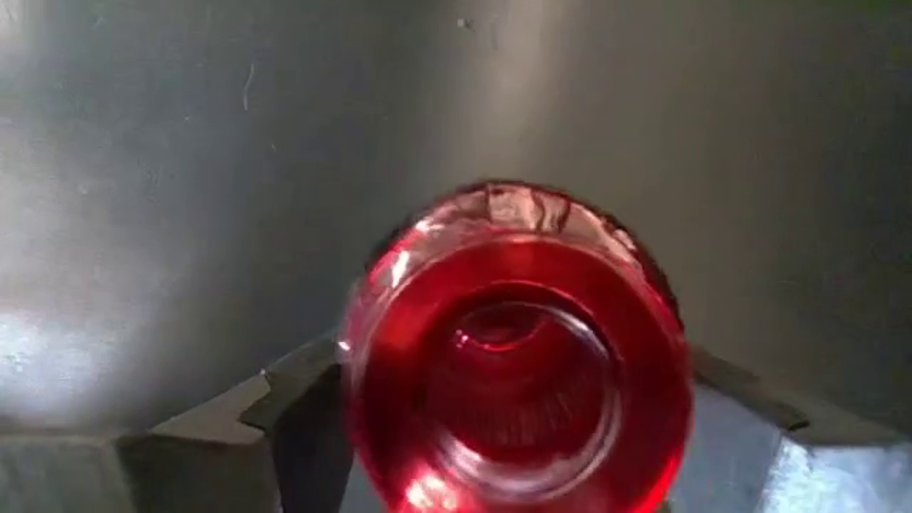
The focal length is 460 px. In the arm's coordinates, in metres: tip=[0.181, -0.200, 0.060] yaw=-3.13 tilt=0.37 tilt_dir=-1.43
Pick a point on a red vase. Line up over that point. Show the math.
Red vase: at (516, 355)
Where the gripper would land: (501, 341)
Error right in the picture ~ 0.002 m
Error up in the picture ~ 0.001 m
Picture right, in the arm's axes = (cos(yaw), sin(yaw)) = (cos(-3.13), sin(-3.13)) = (-1.000, -0.012)
Picture up, in the arm's axes = (-sin(yaw), cos(yaw)) = (0.012, -1.000)
Move = error right * picture right + error up * picture up = 0.002 * (-1.000, -0.012) + 0.001 * (0.012, -1.000) = (-0.002, -0.001) m
Target = tip + move = (0.181, -0.200) + (-0.002, -0.001) = (0.179, -0.201) m
Length of the move = sqrt((-0.002)**2 + (-0.001)**2) = 0.002 m
Already lined up (within 0.02 m)? 0.002 < 0.02, so yes
